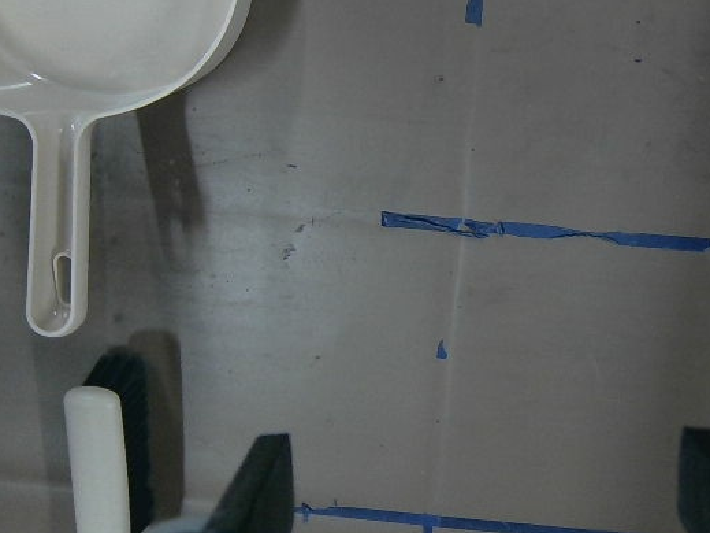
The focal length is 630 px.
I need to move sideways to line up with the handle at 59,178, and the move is nine inches left.
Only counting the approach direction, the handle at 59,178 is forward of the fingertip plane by eight inches.
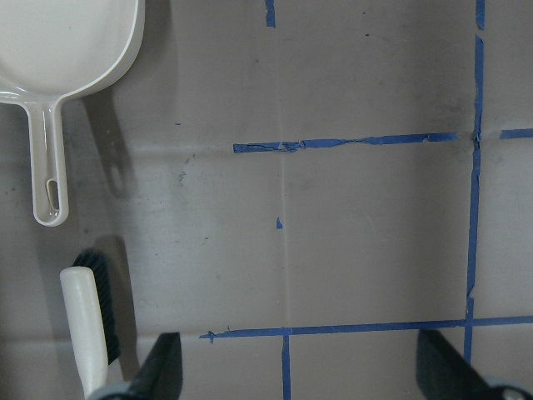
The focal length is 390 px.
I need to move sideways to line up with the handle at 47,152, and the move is nine inches left.
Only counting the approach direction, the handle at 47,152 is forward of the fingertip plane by nine inches.
